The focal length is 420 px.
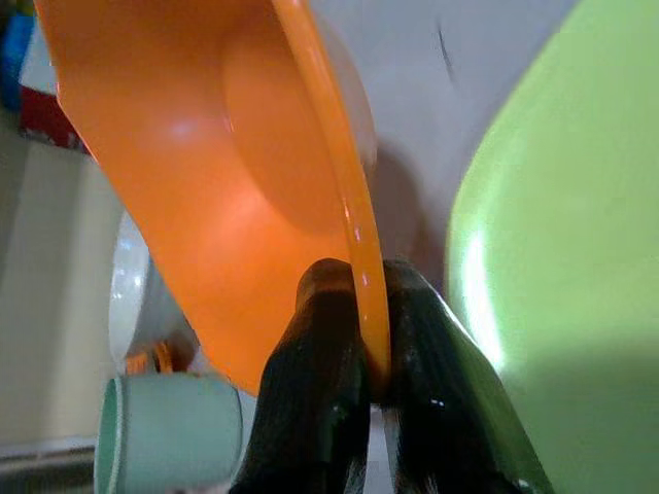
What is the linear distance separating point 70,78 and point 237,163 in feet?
0.26

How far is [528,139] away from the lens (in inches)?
4.94

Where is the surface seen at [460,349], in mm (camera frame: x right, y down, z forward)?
(19, 16, 62)

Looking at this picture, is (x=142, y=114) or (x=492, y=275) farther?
(x=142, y=114)

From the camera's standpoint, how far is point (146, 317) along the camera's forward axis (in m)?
0.31

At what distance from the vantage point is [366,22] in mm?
193

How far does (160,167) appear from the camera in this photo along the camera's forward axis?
20.5 cm

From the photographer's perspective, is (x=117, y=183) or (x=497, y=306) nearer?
(x=497, y=306)

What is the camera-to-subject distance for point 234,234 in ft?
0.66

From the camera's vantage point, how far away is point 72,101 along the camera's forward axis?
18.8 cm

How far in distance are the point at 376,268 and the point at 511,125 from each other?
88mm

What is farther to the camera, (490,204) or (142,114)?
(142,114)

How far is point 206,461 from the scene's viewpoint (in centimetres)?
27.6

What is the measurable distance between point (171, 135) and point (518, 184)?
156 mm

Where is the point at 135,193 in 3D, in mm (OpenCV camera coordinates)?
(-95, -23, 204)

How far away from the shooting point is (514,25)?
141 millimetres

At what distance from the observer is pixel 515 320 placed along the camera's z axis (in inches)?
4.98

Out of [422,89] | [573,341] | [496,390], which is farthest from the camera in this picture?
[422,89]

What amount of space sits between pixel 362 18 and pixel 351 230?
164mm

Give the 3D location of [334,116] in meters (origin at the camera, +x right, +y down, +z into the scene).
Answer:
(0.000, -0.018, 0.060)

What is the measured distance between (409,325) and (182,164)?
17.0cm

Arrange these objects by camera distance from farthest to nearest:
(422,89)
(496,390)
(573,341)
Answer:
(422,89), (573,341), (496,390)

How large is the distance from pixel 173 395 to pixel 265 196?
169 millimetres
